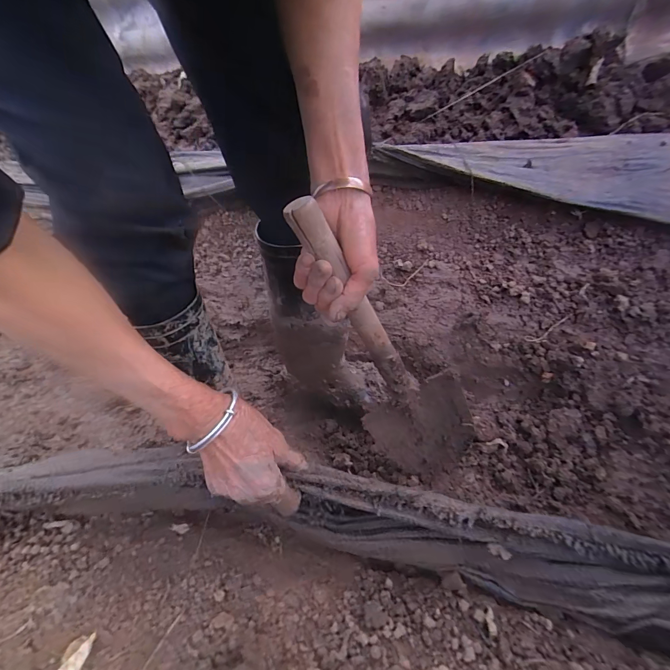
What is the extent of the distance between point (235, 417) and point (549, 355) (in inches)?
21.35

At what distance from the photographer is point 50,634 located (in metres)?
0.32

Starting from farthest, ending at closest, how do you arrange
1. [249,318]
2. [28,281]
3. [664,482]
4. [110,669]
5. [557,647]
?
[249,318], [664,482], [557,647], [110,669], [28,281]

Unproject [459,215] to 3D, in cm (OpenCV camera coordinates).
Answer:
(25.5, -24.4, 73.4)

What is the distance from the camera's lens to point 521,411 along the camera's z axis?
2.038ft

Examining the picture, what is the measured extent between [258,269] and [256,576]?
22.85 inches

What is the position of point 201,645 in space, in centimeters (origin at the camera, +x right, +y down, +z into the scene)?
(-11.9, 27.7, 32.0)

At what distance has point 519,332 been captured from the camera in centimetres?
64.2

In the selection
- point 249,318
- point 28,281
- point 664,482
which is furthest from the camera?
point 249,318

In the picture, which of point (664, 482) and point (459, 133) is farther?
point (459, 133)

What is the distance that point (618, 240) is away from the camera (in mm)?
664

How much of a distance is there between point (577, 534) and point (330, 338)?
36.6 centimetres

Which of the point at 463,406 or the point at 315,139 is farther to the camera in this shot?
the point at 463,406

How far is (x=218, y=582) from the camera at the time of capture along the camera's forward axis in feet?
1.24

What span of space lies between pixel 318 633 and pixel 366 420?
0.756ft

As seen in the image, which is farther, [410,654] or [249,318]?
[249,318]

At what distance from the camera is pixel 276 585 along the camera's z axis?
0.38 metres

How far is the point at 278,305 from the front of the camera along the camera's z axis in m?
0.49

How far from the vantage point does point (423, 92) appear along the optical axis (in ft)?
2.86

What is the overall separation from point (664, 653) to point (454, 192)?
720 millimetres

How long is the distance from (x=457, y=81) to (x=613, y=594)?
104.5 cm

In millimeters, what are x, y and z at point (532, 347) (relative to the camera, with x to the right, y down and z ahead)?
(347, 22, 630)

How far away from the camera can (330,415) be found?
659 millimetres
